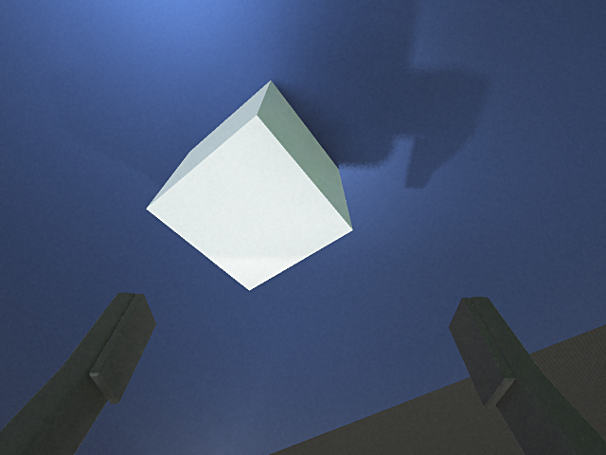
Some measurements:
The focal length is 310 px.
### Which is nearer to the camera, would you say: pixel column 188, row 16 or pixel column 507, row 270?
pixel column 188, row 16

### Along the viewing direction, how far away is the cube at column 256, row 192? Measure in inches. Roughly is fine.
4 inches

### Is the camera more than 2.2 inches away from pixel column 126, row 189? Reply YES or NO.
YES

